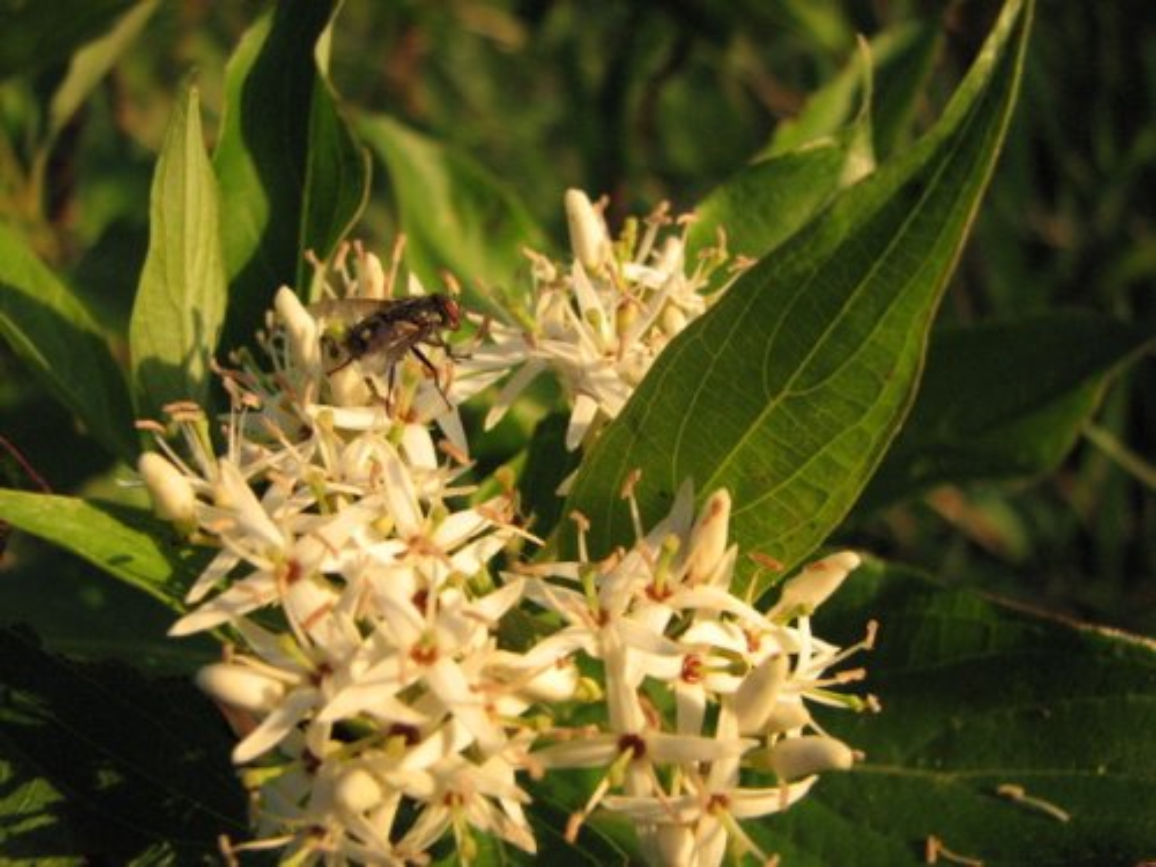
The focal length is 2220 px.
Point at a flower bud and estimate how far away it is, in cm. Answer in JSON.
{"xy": [708, 537], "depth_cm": 11.6}
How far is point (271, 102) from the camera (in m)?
0.14
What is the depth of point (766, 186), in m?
0.14
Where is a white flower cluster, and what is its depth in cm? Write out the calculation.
Location: (606, 313)
Edge pixels: (488, 426), (683, 220)
Span in the image = √((683 − 488)² + (426 − 220)²) = 284 px
True span ≈ 1.7 cm
Distance = focal length × true span / span in the image = 2220 × 1.7 / 284 = 13.3 cm
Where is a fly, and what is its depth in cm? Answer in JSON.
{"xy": [394, 331], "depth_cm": 12.4}
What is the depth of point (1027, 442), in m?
0.16
